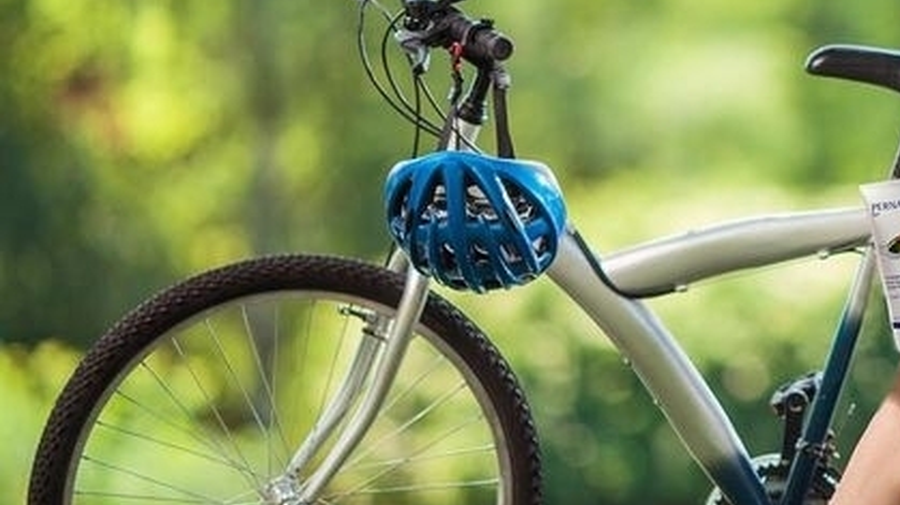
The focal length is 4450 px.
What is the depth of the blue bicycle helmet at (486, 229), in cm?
702.7
